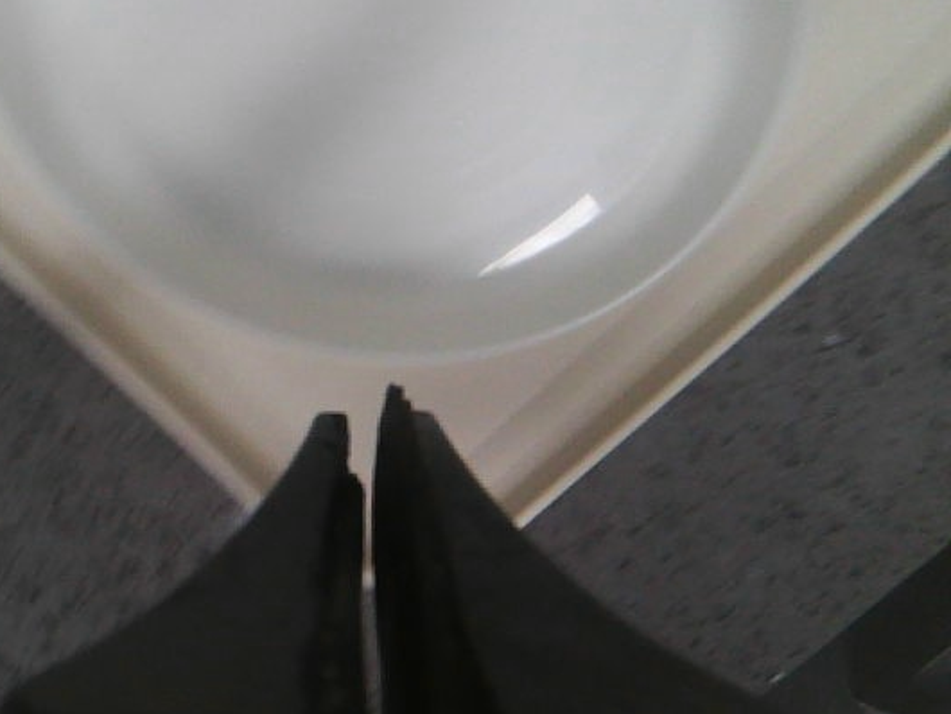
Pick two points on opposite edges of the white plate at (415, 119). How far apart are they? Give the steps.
Actual size ≈ 16.6 cm
Edges: (11, 121), (770, 121)
Apparent size = 770 - 11 = 759 px
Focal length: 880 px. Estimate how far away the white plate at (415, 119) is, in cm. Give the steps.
Depth = focal length × actual size / apparent size = 880 × 16.6 / 759 = 19.2 cm
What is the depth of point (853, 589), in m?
0.211
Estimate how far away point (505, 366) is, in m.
0.212
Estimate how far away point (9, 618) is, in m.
0.223
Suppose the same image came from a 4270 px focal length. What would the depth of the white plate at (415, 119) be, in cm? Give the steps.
Depth = focal length × actual size / apparent size = 4270 × 16.6 / 759 = 93.4 cm
